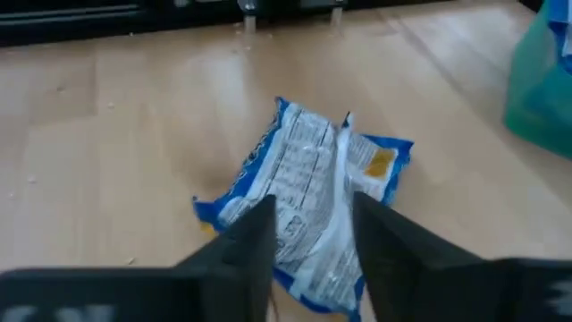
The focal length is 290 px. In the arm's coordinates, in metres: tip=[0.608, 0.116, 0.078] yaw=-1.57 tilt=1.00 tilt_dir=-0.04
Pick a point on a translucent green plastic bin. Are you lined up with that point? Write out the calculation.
Translucent green plastic bin: at (539, 101)
Where the gripper would land if lowered vertically: (297, 271)
Error right in the image: about 0.200 m
Error up in the image: about 0.131 m
Image right, in the arm's axes = (cos(yaw), sin(yaw)) = (cos(-1.57), sin(-1.57)) = (0.001, -1.000)
Image up, in the arm's axes = (-sin(yaw), cos(yaw)) = (1.000, 0.001)
Move = error right * image right + error up * image up = 0.200 * (0.001, -1.000) + 0.131 * (1.000, 0.001) = (0.131, -0.200) m
Goal = tip + move = (0.608, 0.116) + (0.131, -0.200) = (0.739, -0.084) m
Length of the move = sqrt(0.131^2 + (-0.200)^2) = 0.239 m
Lined up (within 0.02 m)? 0.239 >= 0.02, so no
